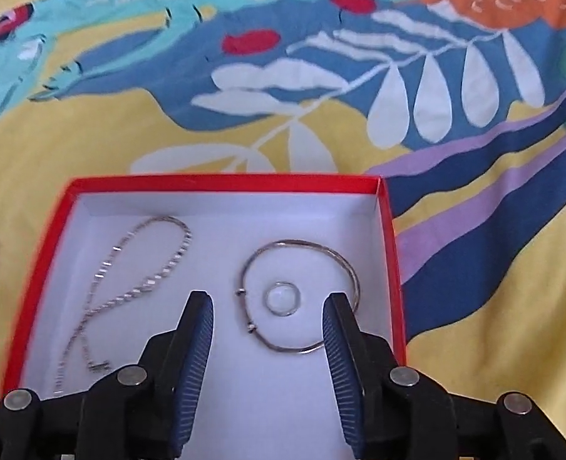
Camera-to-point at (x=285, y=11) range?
I'd estimate 39.3 cm.
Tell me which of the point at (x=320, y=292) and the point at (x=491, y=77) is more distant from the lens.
The point at (x=491, y=77) lies farther out.
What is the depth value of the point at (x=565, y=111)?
It's 25.4 cm away.
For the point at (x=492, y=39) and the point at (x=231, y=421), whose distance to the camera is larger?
Looks like the point at (x=492, y=39).
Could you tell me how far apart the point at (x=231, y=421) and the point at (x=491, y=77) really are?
roughly 34.1 cm
